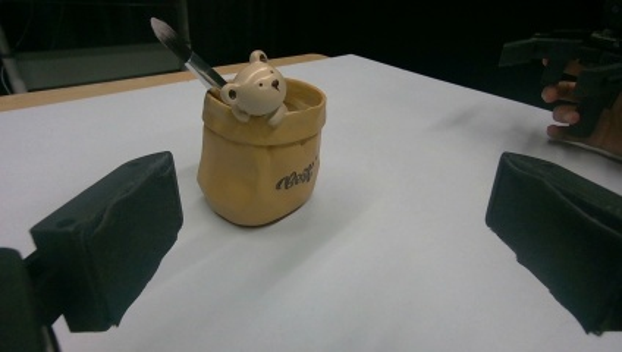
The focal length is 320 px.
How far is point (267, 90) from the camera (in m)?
0.156
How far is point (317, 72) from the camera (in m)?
0.544
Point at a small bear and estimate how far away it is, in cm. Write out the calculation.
Location: (255, 91)
Edge pixels: (238, 119), (278, 72)
Apparent span = sqrt((278 - 238)^2 + (119 - 72)^2) = 62 px
Actual span: about 3.2 cm
Depth = focal length * actual span / apparent span = 320 * 3.2 / 62 = 16.5 cm
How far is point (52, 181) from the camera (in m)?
0.227
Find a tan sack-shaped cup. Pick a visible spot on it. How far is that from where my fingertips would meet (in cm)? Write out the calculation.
Where the fingertips would meet: at (339, 181), depth: about 11.2 cm
Tan sack-shaped cup: at (260, 157), depth: about 18.2 cm
Ahead = object depth - fingertip depth = 18.2 - 11.2 = 7.0 cm
Right of the fingertips: about -3.9 cm
Down from the fingertips: about -1.3 cm
Total distance = sqrt(ahead^2 + right^2 + down^2) = sqrt(7.0^2 + (-3.9)^2 + (-1.3)^2) = 8.1 cm
